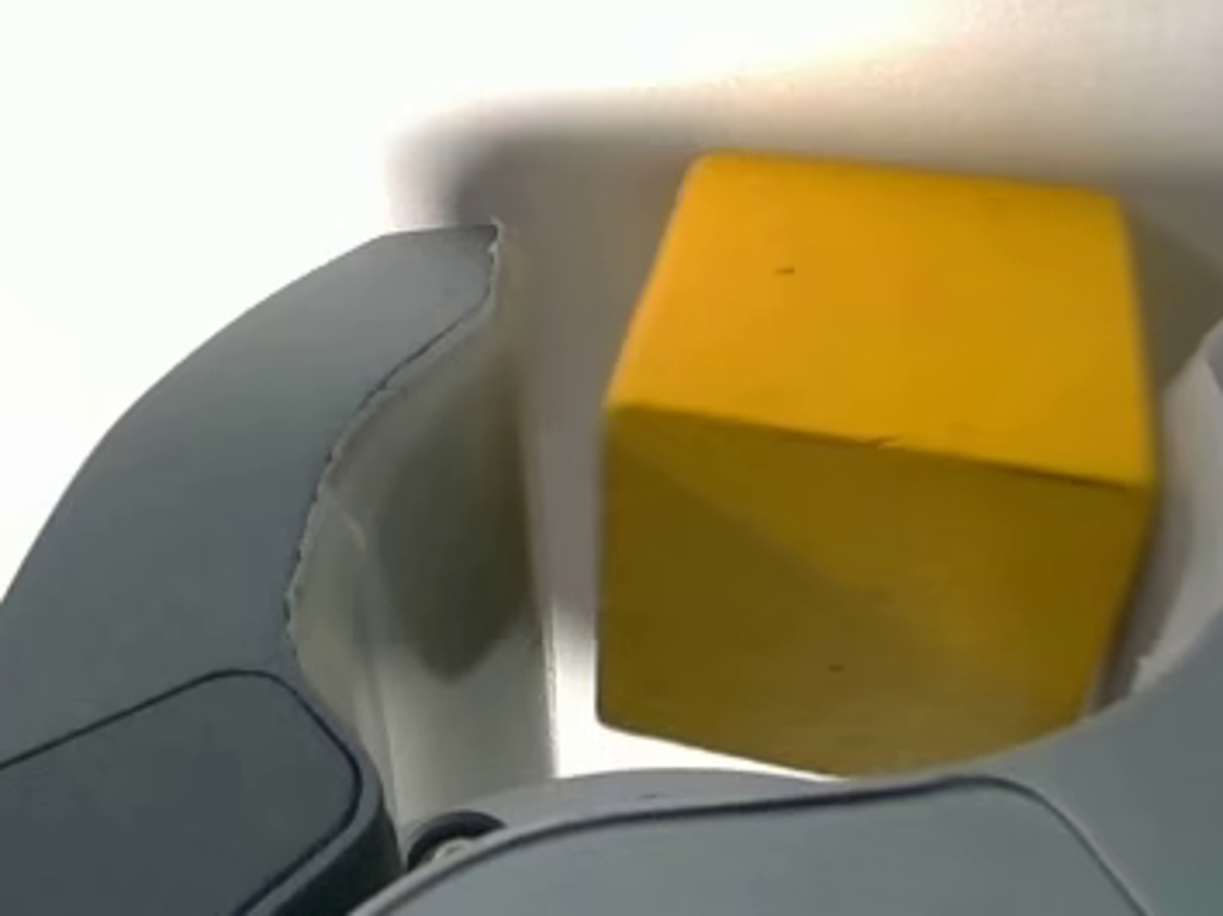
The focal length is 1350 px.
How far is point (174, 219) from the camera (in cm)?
15.5
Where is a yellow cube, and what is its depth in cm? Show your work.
Pixel: (882, 440)
Opposite edges: (605, 444), (1152, 499)
Size in pixels = √((1152 - 605)² + (499 - 444)²) = 550 px
Physical size ≈ 3.8 cm
Depth = focal length × physical size / size in pixels = 1350 × 3.8 / 550 = 9.3 cm
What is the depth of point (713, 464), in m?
0.10
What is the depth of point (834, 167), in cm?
12.3
